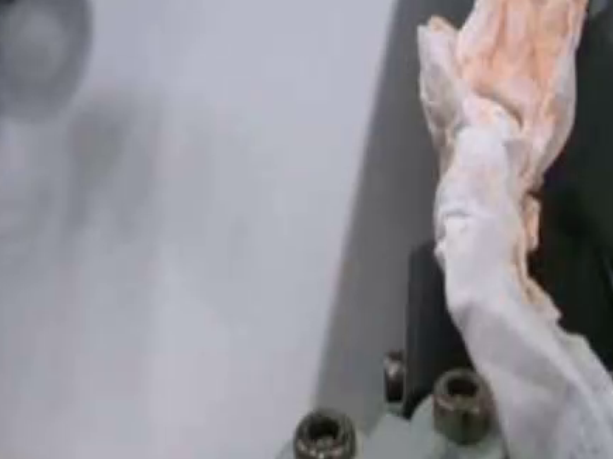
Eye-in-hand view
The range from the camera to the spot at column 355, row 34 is 0.711 m.
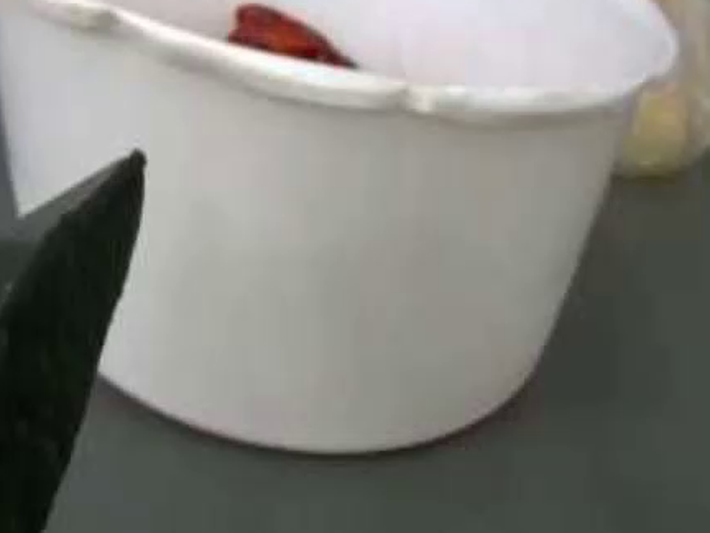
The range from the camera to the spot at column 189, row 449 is 0.215 m.
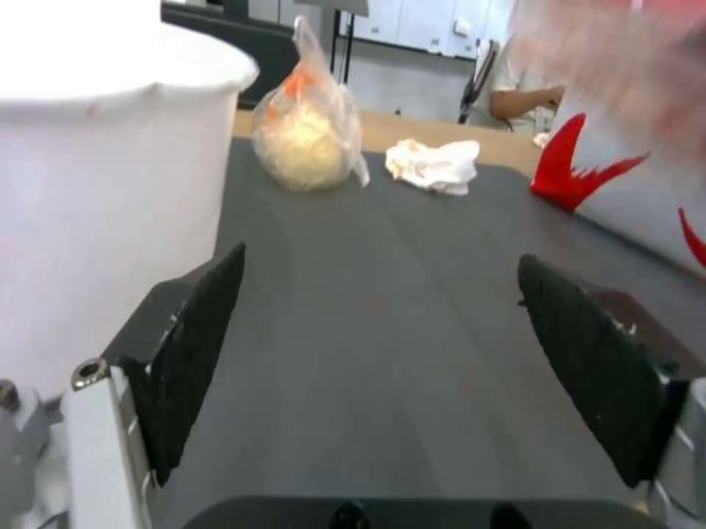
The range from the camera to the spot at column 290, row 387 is 0.157 m.
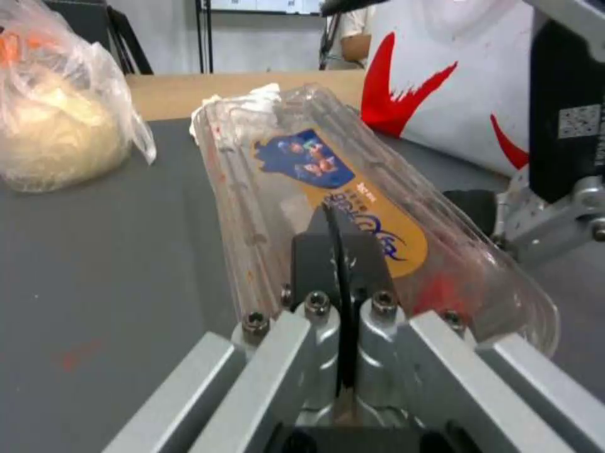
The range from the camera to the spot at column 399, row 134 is 0.359 m.
